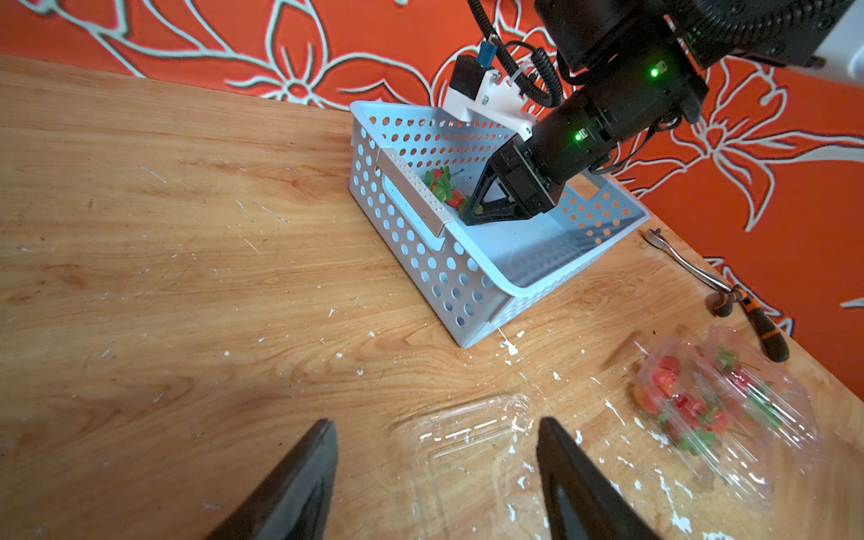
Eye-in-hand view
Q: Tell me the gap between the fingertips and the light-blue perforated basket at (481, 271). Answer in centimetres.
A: 10.5cm.
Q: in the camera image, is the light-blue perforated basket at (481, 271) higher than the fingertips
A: Yes.
